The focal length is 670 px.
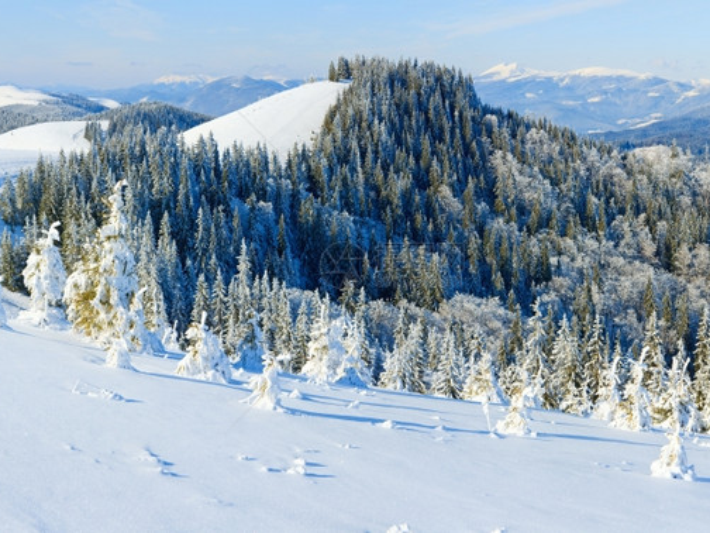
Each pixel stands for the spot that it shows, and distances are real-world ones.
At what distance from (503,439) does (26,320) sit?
72.9ft

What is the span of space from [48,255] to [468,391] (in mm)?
32629

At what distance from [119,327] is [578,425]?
18.2m

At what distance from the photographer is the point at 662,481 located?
54.1ft

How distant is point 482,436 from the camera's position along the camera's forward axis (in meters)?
19.8

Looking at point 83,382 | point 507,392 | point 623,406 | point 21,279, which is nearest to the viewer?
point 83,382

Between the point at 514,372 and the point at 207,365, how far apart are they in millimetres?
58188

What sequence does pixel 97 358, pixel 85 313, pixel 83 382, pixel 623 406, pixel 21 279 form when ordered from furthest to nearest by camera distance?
pixel 21 279
pixel 623 406
pixel 85 313
pixel 97 358
pixel 83 382

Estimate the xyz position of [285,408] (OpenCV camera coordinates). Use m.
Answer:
(-1.92, 3.94, 18.75)

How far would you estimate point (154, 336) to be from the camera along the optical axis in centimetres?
3057

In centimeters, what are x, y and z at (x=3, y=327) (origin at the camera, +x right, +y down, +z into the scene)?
(-1293, 226, 2546)

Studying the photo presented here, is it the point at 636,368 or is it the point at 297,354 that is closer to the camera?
the point at 636,368

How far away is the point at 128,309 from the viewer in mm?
28881

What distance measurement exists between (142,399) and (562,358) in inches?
2614

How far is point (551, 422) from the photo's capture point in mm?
24969

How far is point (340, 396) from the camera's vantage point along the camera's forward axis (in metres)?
23.3

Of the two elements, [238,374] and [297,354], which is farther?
[297,354]

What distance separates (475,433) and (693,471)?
19.9 ft

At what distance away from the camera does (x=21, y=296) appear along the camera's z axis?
261 feet

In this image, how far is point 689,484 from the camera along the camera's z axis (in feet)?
54.1

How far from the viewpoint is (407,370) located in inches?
2706

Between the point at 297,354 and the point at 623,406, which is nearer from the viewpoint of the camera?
the point at 623,406

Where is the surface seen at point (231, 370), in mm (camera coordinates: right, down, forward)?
(-4549, 3850, 25149)
